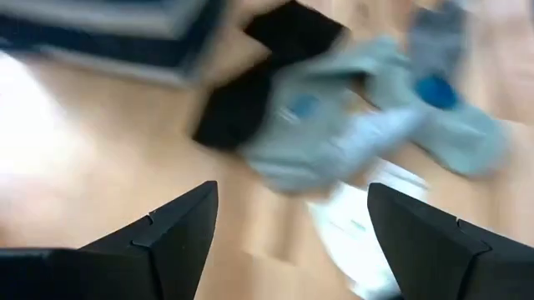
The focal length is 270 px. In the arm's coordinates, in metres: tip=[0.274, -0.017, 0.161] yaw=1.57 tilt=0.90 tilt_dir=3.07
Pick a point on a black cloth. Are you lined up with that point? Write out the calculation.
Black cloth: at (294, 30)
Where the gripper would land if it went straight down: (266, 263)
Gap right in the picture ≈ 0.030 m
Gap up in the picture ≈ 0.269 m
Picture right, in the arm's axes = (cos(yaw), sin(yaw)) = (cos(1.57), sin(1.57)) = (0.001, 1.000)
Picture up, in the arm's axes = (-sin(yaw), cos(yaw)) = (-1.000, 0.001)
Move = gap right × picture right + gap up × picture up = 0.030 × (0.001, 1.000) + 0.269 × (-1.000, 0.001) = (-0.269, 0.030) m
Target = tip + move = (0.274, -0.017) + (-0.269, 0.030) = (0.005, 0.013) m
Distance to move = √((-0.269)² + 0.030²) = 0.271 m
Lined up (within 0.02 m)? 0.271 ≥ 0.02, so no
